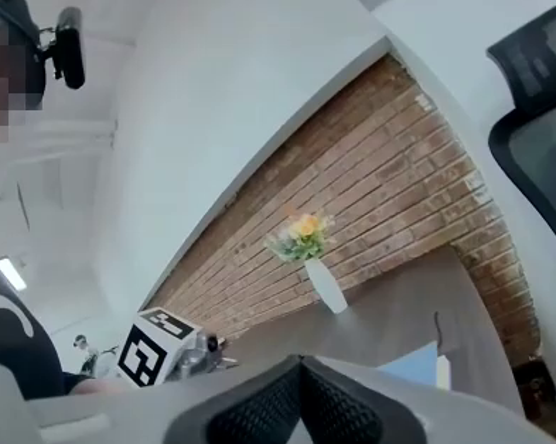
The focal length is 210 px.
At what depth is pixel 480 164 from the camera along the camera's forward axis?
477mm

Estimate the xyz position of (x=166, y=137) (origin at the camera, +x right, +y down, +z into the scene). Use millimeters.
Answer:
(-657, -505, 1193)

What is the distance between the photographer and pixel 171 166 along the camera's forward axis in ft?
3.927

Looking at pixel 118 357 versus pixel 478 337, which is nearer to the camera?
pixel 118 357

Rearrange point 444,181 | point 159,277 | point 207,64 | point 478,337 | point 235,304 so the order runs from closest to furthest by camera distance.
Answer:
point 478,337 → point 444,181 → point 207,64 → point 235,304 → point 159,277

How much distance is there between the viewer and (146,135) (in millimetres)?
1334

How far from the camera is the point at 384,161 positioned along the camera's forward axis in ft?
2.282

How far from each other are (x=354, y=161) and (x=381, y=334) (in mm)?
599

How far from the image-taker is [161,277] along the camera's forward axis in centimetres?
166.6

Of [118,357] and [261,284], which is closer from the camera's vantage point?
[118,357]

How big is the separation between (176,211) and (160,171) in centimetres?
28.3

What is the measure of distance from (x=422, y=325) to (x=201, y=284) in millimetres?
1468

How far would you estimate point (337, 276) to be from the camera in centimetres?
86.9

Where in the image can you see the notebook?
(419, 365)

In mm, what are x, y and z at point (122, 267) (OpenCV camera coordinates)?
(-1800, 469, 2173)

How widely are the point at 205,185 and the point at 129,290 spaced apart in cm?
206.4

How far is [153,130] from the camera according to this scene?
1.271 metres

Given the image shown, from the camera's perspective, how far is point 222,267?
51.35 inches
